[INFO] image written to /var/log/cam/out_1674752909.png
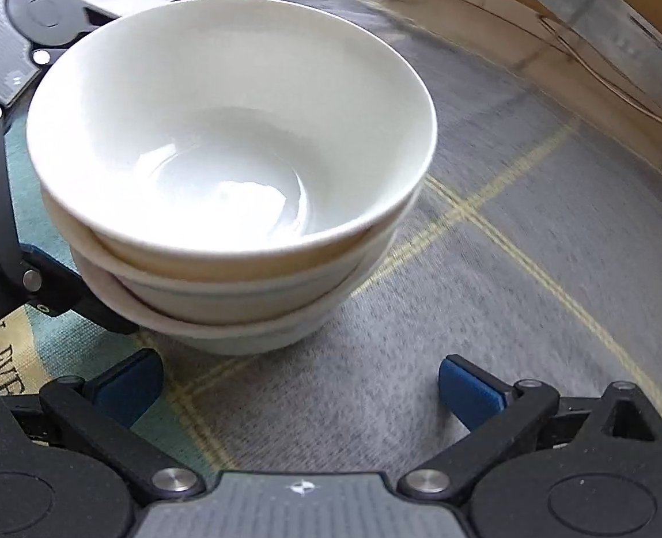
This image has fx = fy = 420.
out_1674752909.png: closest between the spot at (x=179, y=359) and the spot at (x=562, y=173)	spot at (x=179, y=359)
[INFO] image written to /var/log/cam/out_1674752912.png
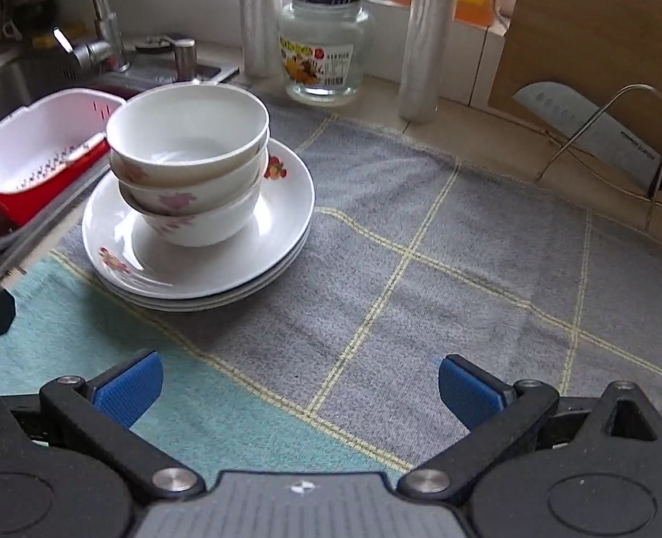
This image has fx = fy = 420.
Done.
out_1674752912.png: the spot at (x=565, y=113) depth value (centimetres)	36.5
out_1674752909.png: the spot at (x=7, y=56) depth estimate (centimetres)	11.6
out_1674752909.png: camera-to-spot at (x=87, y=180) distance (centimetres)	10.5
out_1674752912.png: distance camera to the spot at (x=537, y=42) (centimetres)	34.6
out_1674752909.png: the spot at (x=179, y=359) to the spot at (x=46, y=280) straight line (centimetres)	5.6
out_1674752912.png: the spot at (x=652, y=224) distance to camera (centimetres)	39.0
